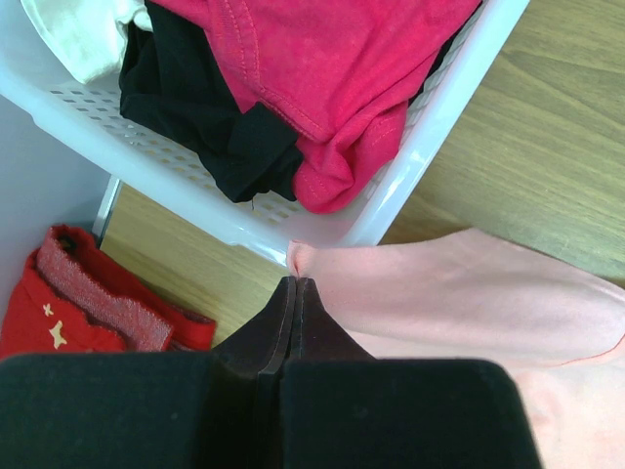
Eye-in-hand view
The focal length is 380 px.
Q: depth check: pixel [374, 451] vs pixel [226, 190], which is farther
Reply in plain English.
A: Pixel [226, 190] sits farther back.
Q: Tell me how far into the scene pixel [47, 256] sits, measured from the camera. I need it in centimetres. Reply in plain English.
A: Pixel [47, 256] sits about 31.9 centimeters away.
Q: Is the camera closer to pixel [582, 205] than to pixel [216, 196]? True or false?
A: False
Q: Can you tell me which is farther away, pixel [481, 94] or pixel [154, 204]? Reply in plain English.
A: Pixel [154, 204] is the more distant one.
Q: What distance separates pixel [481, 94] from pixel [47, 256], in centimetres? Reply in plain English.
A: Straight line: 36.2 centimeters.
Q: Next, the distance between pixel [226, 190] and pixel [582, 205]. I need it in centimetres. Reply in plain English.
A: approx 23.0 centimeters
